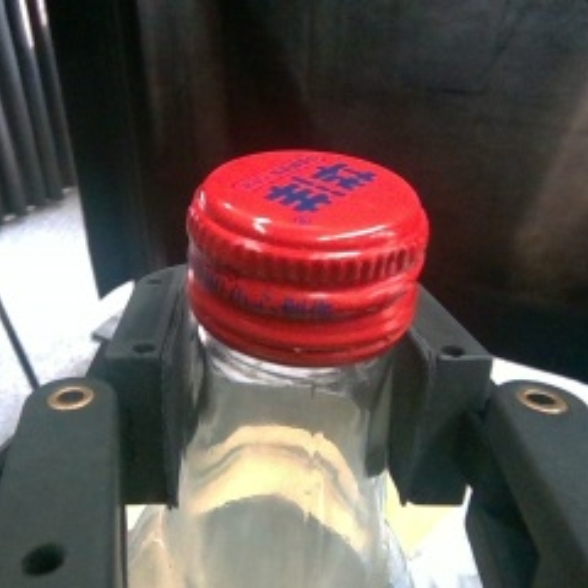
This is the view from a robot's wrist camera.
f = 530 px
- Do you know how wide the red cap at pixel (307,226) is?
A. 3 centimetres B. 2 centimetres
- A
